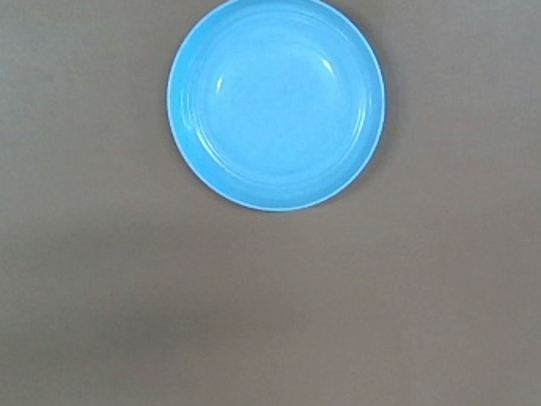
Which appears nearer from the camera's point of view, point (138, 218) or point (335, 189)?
point (335, 189)

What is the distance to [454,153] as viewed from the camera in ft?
1.884

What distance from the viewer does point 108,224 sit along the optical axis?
0.621 m

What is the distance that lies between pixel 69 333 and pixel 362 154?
0.350 meters

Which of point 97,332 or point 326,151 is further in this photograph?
point 97,332

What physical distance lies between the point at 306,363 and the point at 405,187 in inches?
8.13

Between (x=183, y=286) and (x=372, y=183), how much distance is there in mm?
214

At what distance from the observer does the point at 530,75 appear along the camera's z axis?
21.78 inches

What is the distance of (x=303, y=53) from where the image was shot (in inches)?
22.34

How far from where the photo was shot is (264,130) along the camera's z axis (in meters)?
0.585

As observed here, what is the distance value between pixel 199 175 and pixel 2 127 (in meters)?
0.199

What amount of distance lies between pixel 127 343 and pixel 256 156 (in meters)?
0.236

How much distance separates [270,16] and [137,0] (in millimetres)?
124

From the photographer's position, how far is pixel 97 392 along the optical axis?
0.658 m

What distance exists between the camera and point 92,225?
62.3 centimetres

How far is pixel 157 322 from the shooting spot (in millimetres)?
636

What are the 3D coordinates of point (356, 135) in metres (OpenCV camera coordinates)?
(0.081, -0.063, 0.572)

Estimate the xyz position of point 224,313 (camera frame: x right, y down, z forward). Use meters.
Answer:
(-0.045, 0.111, 0.627)

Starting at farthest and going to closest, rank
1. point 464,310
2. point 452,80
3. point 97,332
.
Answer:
1. point 97,332
2. point 464,310
3. point 452,80

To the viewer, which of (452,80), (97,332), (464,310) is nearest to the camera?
(452,80)

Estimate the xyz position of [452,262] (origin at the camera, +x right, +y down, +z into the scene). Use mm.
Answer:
(181, 59, 594)

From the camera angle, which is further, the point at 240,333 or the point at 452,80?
the point at 240,333

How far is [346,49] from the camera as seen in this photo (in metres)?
0.557
